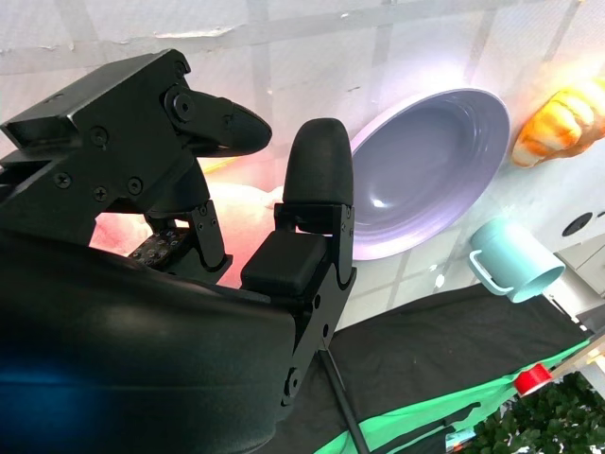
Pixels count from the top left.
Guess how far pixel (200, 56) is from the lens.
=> around 205 mm
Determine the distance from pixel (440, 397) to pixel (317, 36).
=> around 820 mm
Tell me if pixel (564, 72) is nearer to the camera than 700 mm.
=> yes
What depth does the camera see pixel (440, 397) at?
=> around 816 mm
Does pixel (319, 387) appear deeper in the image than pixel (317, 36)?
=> yes
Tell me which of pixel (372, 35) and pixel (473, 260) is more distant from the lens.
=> pixel (473, 260)
